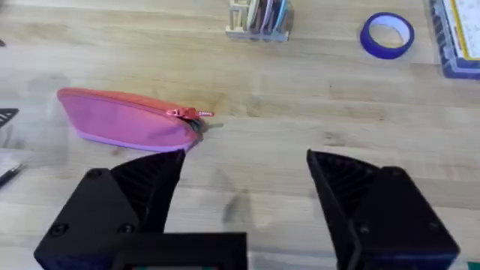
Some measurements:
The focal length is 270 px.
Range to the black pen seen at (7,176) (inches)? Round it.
18 in
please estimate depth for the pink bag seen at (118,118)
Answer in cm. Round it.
43 cm
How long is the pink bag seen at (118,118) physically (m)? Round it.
0.22 m
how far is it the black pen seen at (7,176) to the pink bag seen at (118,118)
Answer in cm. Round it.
23 cm
